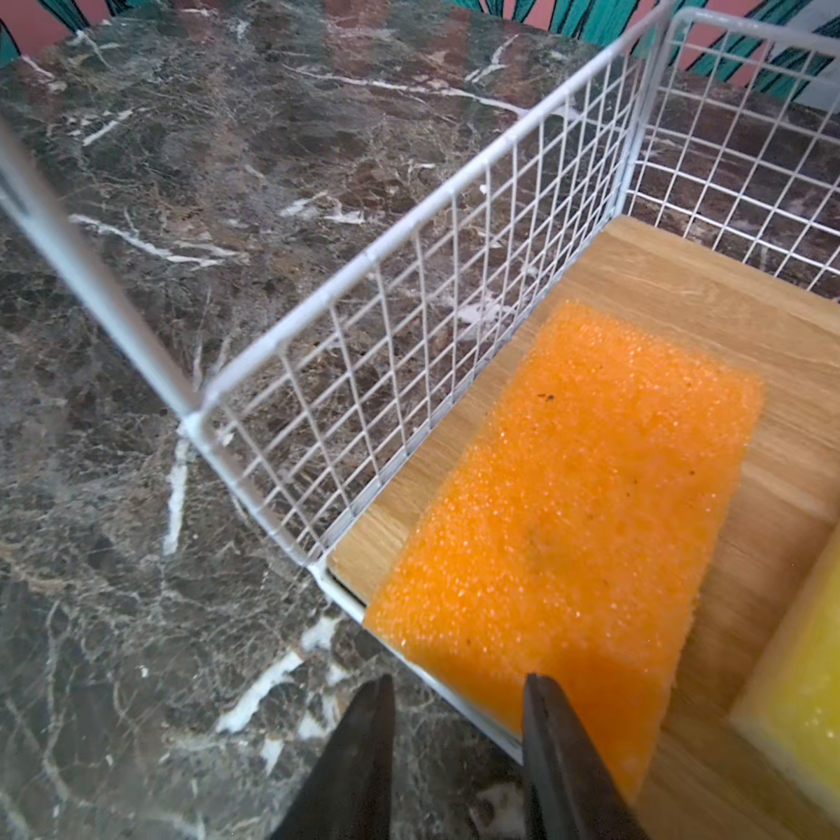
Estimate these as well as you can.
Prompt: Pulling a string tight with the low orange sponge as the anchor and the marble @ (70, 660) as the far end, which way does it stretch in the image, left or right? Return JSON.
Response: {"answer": "left"}

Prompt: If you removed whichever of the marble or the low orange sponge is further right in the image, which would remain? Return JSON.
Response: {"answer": "the marble"}

